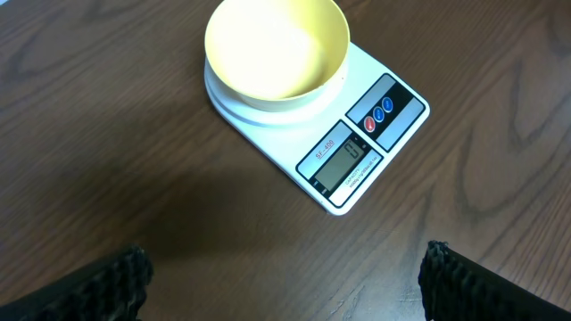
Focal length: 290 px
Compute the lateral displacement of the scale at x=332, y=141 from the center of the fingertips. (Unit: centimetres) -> 4.2 centimetres to the right to line up with the scale at x=332, y=141.
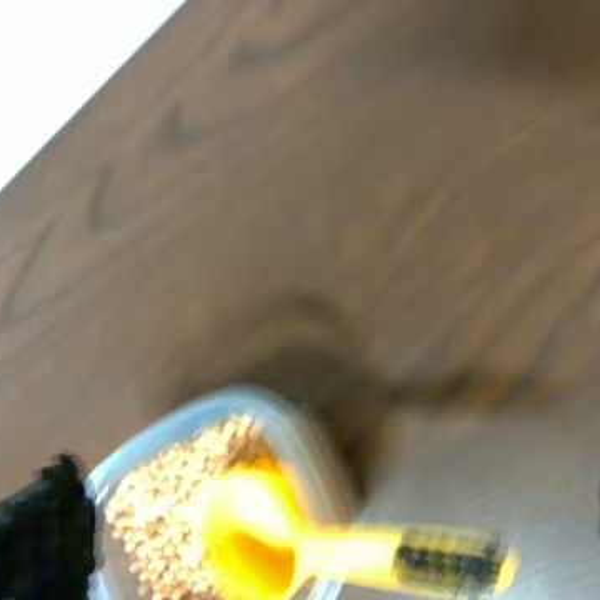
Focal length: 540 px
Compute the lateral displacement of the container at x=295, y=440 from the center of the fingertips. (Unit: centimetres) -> 1.7 centimetres to the left to line up with the container at x=295, y=440.
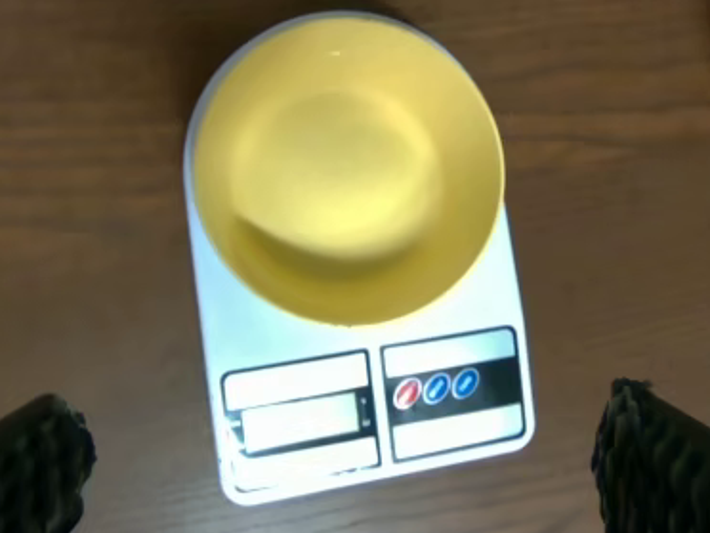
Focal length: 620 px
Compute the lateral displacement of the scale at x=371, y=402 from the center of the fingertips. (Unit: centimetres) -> 1.3 centimetres to the right to line up with the scale at x=371, y=402.
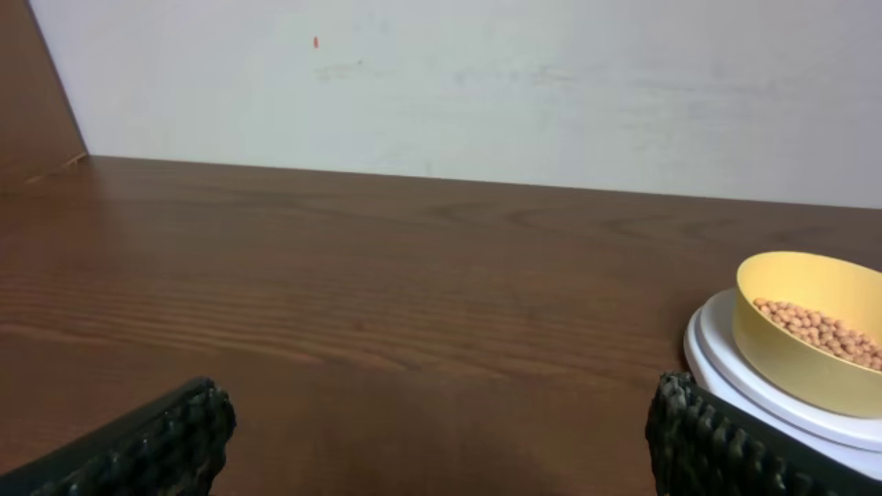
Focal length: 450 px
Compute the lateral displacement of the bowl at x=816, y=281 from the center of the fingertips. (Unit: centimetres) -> 26.4 centimetres to the right to line up with the bowl at x=816, y=281.
